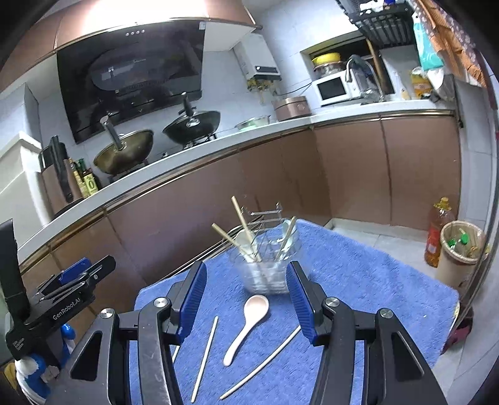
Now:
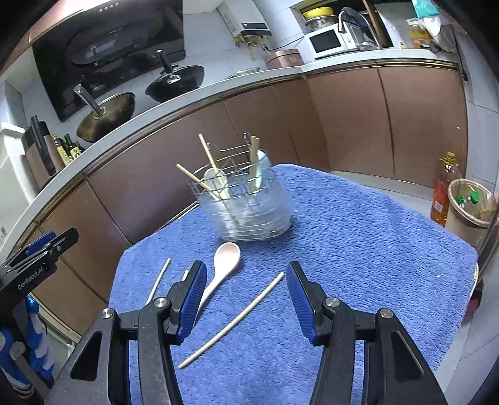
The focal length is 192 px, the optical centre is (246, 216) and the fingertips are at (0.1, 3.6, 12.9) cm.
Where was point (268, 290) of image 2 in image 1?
[294, 334]
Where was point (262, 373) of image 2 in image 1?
[295, 396]
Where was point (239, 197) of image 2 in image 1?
[269, 260]
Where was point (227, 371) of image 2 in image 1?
[265, 397]
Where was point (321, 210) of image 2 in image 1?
[332, 268]
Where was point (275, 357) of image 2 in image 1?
[304, 383]
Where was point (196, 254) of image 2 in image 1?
[222, 302]
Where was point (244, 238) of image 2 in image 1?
[270, 291]
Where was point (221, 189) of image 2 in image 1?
[256, 253]
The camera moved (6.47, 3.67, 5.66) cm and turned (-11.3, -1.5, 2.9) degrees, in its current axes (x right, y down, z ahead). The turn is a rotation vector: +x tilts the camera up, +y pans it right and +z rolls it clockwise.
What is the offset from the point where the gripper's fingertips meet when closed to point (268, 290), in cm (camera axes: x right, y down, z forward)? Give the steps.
Match in image 1: (294, 334)
Lens distortion: too large to triangulate
Depth by eye ≈ 23.5 cm
Right of the camera ≈ 2.8 cm
Down from the camera ≈ 9.7 cm
Offset = (right, down, depth) - fingertips = (2.8, 9.7, 23.5) - (0.1, 3.6, 12.9) = (2.7, 6.1, 10.6) cm
Between the fingers? no
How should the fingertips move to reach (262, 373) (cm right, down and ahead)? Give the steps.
Match in image 1: (295, 396)
Lens distortion: too large to triangulate
Depth by eye ≈ 14.9 cm
Right of the camera ≈ 1.6 cm
Down from the camera ≈ 16.4 cm
Offset = (right, down, depth) - fingertips = (1.6, 16.4, 14.9) - (0.1, 3.6, 12.9) = (1.5, 12.8, 2.0) cm
Between the fingers? no
